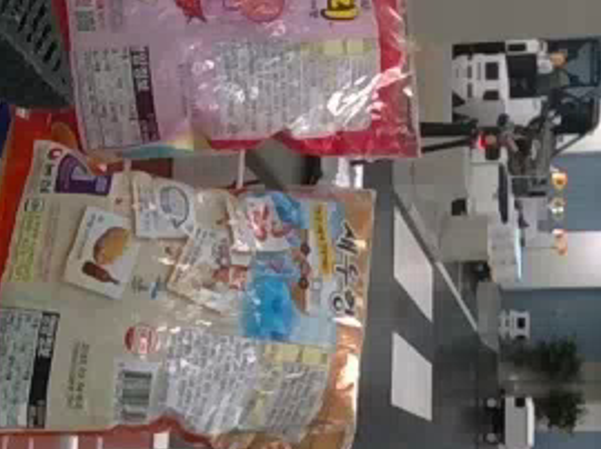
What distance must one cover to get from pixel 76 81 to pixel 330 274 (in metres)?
0.175

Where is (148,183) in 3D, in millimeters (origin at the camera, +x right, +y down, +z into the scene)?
(-76, -20, 467)

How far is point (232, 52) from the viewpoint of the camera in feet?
1.663

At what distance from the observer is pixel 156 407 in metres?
0.448

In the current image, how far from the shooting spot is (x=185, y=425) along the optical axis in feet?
1.492

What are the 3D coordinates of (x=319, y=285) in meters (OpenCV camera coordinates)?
(0.011, 0.033, 0.465)

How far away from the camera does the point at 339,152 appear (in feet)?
1.832

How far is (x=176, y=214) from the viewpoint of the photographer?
1.523ft

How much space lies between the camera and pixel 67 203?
18.17 inches

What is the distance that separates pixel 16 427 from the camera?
0.443m

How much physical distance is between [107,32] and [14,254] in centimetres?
13.0

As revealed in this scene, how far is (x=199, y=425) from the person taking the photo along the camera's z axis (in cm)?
45.6

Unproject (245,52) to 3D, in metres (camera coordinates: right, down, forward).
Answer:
(-0.029, -0.095, 0.509)

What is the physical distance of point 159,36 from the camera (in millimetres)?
499
